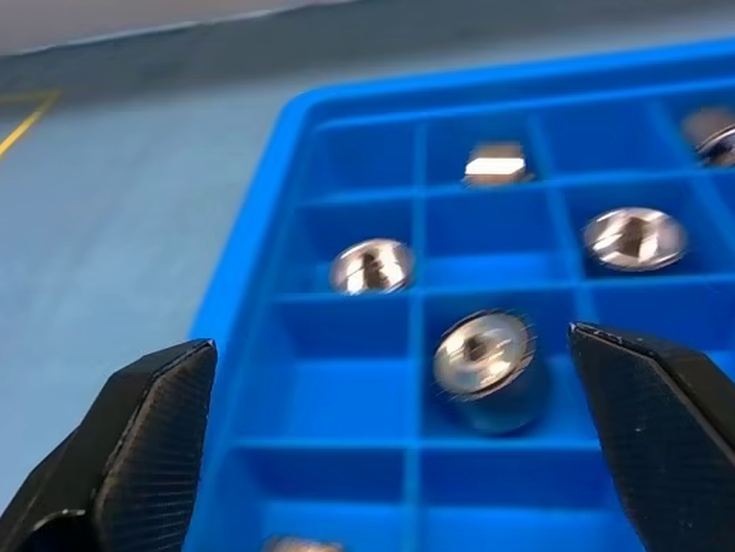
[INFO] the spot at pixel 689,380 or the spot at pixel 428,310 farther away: The spot at pixel 428,310
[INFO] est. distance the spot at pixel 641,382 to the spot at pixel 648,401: 0.1 inches
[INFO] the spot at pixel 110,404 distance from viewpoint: 2.8 inches
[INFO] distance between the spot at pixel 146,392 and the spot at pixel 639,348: 2.8 inches
